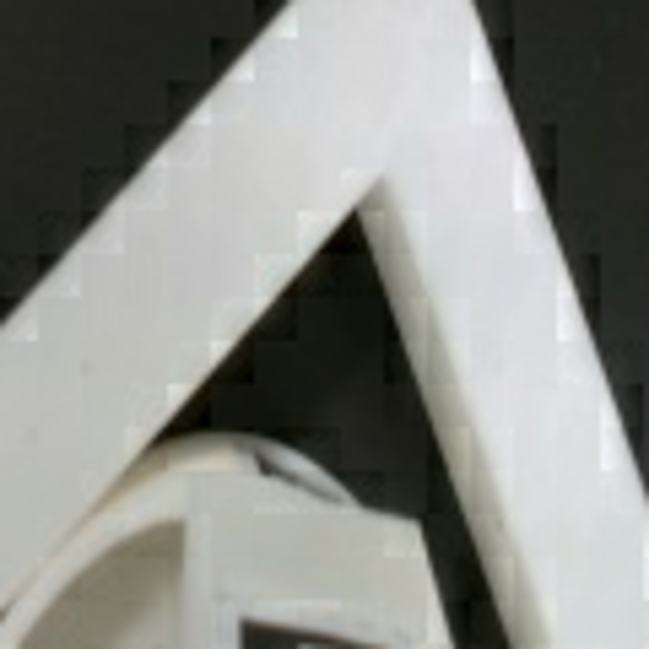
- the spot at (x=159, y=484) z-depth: 12.8 cm
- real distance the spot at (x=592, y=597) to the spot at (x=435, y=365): 3.1 cm
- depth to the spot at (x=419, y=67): 13.2 cm
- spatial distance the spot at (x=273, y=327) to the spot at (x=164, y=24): 3.7 cm
